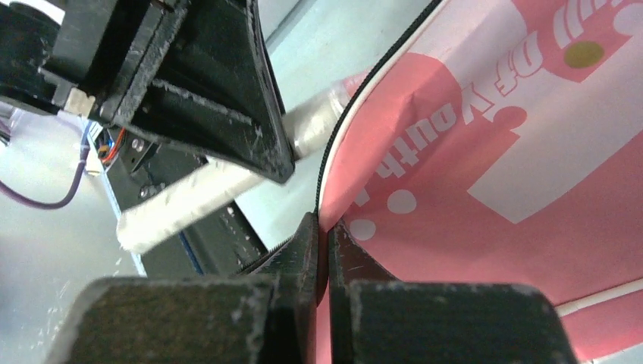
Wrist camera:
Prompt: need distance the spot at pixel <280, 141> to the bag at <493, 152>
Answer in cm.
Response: 11.9 cm

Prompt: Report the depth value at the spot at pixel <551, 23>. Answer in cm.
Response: 16.3 cm

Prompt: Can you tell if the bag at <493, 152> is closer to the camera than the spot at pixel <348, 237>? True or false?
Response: False

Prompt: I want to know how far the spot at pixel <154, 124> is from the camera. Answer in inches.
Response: 5.2 in

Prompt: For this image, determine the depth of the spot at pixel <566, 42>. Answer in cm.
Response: 16.7 cm

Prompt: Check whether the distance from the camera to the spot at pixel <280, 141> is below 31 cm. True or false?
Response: True

